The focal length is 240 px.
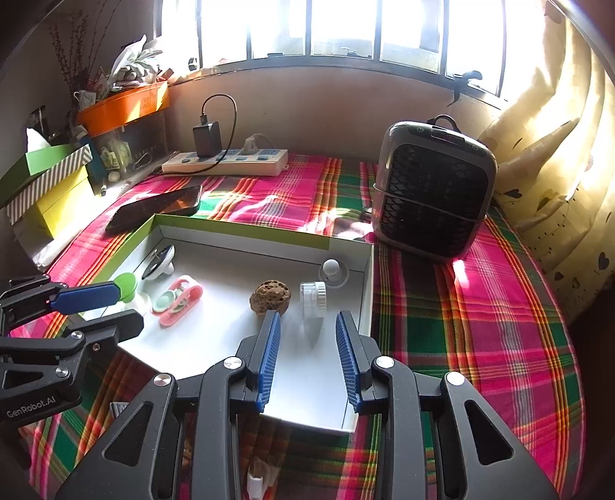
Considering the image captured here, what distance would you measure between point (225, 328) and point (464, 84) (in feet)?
1.853

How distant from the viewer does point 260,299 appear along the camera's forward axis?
16.4cm

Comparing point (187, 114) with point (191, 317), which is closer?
point (191, 317)

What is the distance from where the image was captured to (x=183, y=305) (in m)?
0.178

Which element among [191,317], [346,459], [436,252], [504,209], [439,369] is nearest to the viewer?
[346,459]

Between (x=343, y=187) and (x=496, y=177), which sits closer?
(x=496, y=177)

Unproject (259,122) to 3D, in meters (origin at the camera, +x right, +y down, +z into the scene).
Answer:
(-0.107, -0.307, 0.469)

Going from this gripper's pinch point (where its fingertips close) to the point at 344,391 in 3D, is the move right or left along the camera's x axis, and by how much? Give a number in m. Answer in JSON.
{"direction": "right", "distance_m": 0.024}

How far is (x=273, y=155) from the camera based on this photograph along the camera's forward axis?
1.267 feet

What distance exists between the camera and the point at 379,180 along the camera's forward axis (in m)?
0.212

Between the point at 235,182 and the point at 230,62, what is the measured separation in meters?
0.343

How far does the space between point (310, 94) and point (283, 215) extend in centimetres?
31.1

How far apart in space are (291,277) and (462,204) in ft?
0.559

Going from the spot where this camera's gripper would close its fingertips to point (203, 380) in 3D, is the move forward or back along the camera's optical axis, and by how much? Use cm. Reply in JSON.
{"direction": "back", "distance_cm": 6.3}

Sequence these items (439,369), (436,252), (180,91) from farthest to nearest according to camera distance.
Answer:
(180,91) > (436,252) > (439,369)

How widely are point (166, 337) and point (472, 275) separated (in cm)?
31.1

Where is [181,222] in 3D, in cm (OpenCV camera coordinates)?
(-13.5, -3.7, 22.7)

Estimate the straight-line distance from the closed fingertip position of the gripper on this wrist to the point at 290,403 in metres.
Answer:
0.059

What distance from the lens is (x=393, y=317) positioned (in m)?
0.184

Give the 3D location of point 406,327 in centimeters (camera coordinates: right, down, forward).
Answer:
(8.2, 5.8, 17.6)

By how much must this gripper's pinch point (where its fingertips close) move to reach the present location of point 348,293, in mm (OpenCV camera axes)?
(35, -6, 68)

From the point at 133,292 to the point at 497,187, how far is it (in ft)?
1.948

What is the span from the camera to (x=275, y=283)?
17.1 cm

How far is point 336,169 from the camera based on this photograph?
1.335 ft

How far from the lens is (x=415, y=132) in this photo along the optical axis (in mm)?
167

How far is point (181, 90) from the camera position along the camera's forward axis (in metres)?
0.439

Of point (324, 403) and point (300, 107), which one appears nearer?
point (324, 403)
